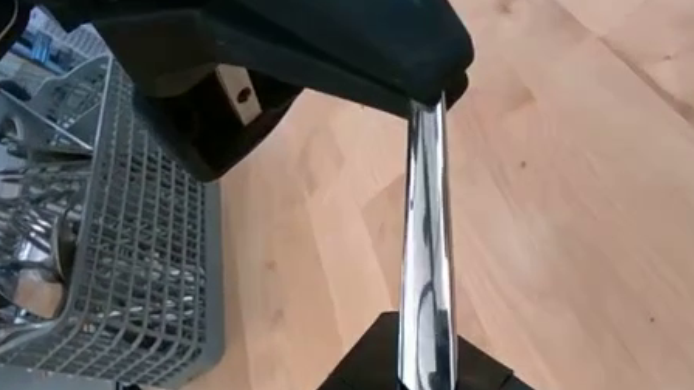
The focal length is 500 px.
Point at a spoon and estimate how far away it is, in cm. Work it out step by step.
Pixel: (25, 280)
Edge pixels: (18, 305), (39, 263)
Apparent size = √((39 - 18)² + (305 - 263)²) = 47 px
Real size ≈ 3.1 cm
Depth = focal length × real size / apparent size = 500 × 3.1 / 47 = 33.0 cm
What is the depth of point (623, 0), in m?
0.293
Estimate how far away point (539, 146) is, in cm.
29.5
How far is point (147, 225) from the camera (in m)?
0.430
